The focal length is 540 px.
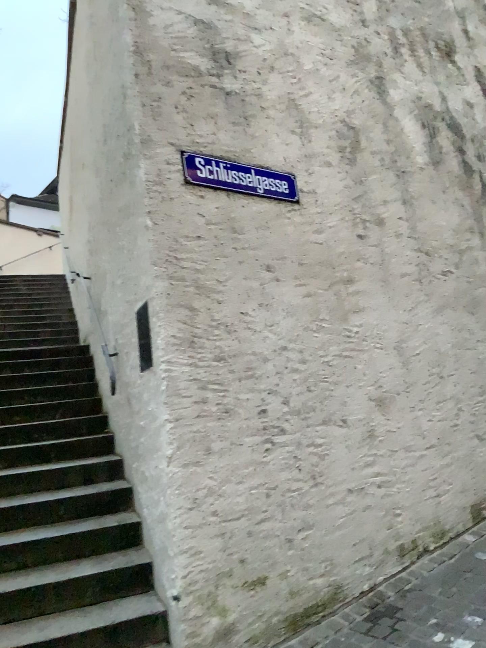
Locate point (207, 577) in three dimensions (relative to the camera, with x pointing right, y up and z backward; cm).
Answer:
(-17, -125, -259)

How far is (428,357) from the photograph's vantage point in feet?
13.4

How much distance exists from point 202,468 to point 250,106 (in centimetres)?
242

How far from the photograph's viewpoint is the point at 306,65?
13.6 ft

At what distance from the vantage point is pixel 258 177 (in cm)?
351

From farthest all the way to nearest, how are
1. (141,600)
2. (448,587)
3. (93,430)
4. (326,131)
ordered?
1. (93,430)
2. (326,131)
3. (448,587)
4. (141,600)

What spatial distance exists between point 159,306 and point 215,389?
0.54 m

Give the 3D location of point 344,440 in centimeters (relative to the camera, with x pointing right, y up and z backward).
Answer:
(64, -77, -335)

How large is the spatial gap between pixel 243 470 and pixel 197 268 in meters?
1.14

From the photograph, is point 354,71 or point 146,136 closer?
point 146,136

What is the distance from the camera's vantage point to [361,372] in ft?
11.8

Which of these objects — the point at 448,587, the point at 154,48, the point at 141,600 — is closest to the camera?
the point at 141,600

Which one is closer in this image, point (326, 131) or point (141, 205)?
point (141, 205)

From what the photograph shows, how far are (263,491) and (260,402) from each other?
0.48m

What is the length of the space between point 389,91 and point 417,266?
1.65 metres

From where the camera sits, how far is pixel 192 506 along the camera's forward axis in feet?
8.74

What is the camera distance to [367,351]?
369cm

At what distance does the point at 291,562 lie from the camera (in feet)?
9.47

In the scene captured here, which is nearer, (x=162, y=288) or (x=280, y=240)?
(x=162, y=288)

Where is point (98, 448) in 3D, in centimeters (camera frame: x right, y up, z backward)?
(-115, -105, -431)

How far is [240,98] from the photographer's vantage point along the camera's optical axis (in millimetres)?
3648

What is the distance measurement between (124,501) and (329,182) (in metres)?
2.67

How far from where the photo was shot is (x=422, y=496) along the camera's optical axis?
3.64 meters
